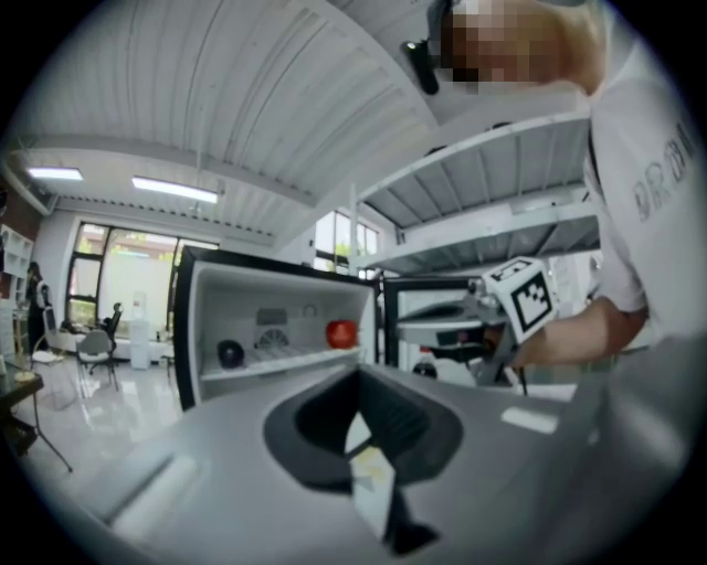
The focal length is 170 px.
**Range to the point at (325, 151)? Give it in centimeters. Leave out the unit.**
161.7

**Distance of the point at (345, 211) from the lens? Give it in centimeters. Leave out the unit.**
534.2

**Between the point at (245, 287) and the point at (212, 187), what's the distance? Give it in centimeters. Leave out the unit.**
280.1

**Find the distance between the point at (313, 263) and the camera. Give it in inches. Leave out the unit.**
176.8

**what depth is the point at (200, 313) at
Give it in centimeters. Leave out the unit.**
20.3

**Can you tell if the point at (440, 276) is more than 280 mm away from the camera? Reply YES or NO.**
YES.

